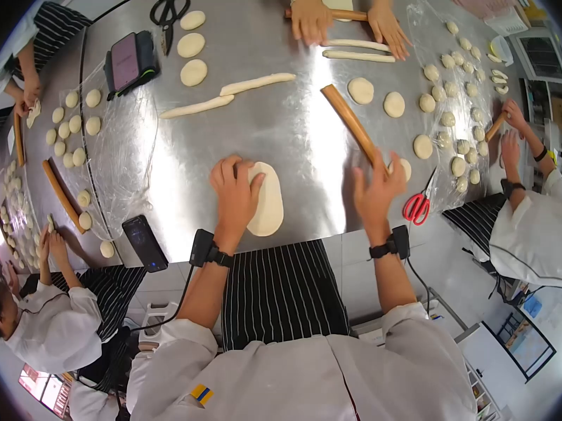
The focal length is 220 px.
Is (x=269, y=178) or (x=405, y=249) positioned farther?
(x=269, y=178)

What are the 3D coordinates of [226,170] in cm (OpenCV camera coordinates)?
(-10.7, -8.0, 41.0)

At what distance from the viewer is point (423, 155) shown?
473mm

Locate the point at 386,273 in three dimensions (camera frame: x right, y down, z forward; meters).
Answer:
(0.229, 0.137, 0.413)

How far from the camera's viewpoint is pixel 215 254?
15.52 inches

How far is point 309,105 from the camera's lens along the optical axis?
0.431m

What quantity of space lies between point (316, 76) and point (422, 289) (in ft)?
7.327

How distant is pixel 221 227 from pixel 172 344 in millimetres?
257

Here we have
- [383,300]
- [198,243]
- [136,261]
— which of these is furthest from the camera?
[136,261]

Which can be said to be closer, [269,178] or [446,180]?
[269,178]

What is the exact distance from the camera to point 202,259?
14.80 inches

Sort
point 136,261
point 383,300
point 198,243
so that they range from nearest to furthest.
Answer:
point 198,243, point 383,300, point 136,261

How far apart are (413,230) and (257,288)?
4.951 ft

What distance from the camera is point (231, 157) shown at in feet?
1.369

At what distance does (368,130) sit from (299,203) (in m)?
0.243

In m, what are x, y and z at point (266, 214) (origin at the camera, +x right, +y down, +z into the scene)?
(-0.033, 0.010, 0.495)

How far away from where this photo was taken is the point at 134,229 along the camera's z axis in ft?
1.536

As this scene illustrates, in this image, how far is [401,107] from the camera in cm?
42.6

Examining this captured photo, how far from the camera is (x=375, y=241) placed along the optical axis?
1.416 ft

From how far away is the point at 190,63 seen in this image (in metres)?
0.354

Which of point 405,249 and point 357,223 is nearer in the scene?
point 405,249

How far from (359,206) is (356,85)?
0.268 m

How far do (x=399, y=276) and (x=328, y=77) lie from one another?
0.470 metres
